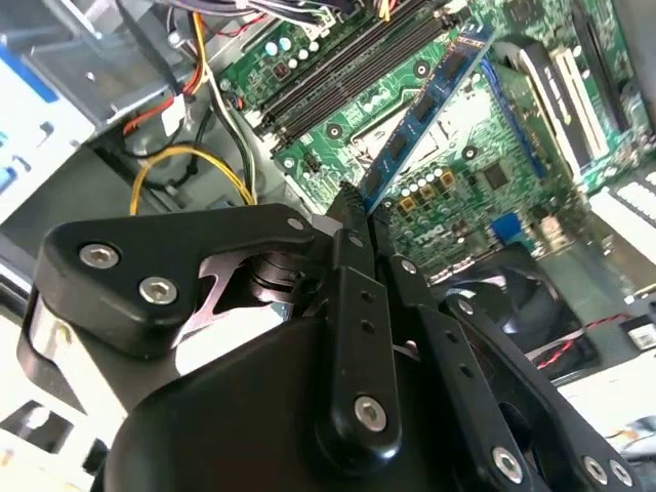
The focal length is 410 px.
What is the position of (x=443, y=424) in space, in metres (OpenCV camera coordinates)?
(0.021, 0.033, 0.074)

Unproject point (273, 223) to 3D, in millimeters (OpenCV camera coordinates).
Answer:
(-14, -5, 109)

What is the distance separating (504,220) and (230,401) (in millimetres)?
323

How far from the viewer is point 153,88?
0.204 metres

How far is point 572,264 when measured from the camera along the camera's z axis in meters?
0.292

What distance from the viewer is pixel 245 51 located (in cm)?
28.3

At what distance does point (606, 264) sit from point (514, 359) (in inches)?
8.83

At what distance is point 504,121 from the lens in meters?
0.299

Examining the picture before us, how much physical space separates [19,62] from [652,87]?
363 mm

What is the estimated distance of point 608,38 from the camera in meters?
0.267

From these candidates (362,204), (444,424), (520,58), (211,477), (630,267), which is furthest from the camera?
(630,267)

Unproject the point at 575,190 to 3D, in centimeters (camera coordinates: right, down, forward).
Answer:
(15.5, -3.4, 25.1)

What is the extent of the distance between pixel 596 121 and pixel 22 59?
1.090ft

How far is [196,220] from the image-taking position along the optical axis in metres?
0.094

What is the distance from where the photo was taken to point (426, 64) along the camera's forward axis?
27.9 cm

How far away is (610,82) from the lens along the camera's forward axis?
0.909 ft

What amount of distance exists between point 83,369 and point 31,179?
140mm

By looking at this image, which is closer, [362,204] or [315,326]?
[315,326]

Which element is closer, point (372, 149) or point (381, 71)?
point (381, 71)

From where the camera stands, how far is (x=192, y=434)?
55mm

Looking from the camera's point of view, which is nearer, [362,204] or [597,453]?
[597,453]

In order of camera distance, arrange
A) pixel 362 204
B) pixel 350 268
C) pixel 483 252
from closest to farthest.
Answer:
pixel 350 268 < pixel 362 204 < pixel 483 252
